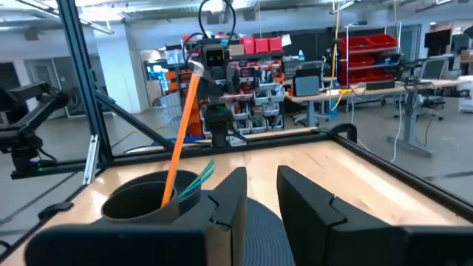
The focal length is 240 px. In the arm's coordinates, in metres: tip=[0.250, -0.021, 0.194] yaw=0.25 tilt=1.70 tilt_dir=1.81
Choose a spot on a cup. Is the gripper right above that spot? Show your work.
Cup: at (139, 199)
Spot straight below the gripper: below the picture
Gap right in the picture ≈ -0.140 m
Gap up in the picture ≈ 0.161 m
Picture right, in the arm's axes = (cos(yaw), sin(yaw)) = (cos(0.25), sin(0.25)) = (0.969, 0.247)
Picture up, in the arm's axes = (-sin(yaw), cos(yaw)) = (-0.247, 0.969)
Move = gap right * picture right + gap up * picture up = -0.140 * (0.969, 0.247) + 0.161 * (-0.247, 0.969) = (-0.175, 0.121) m
New position = tip + move = (0.250, -0.021) + (-0.175, 0.121) = (0.075, 0.100) m
Length of the move = sqrt((-0.175)^2 + 0.121^2) = 0.213 m
Lined up (within 0.02 m)? 0.213 >= 0.02, so no
